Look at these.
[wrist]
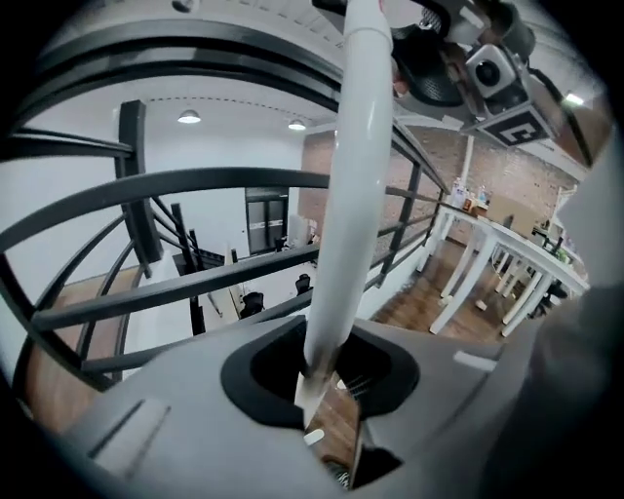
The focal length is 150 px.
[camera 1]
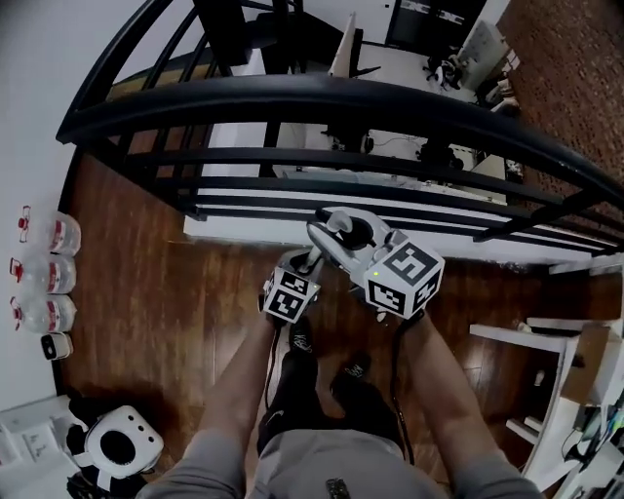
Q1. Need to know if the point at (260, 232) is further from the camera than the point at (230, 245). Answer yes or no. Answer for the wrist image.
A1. yes

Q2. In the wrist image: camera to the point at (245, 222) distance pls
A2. around 17.7 ft

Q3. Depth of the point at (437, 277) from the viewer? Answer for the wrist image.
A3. around 4.3 ft

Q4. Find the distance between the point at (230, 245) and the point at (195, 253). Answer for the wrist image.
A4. around 6.0 ft

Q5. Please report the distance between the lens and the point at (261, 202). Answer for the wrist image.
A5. around 18.4 ft

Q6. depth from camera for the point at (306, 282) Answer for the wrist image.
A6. around 13.4 ft

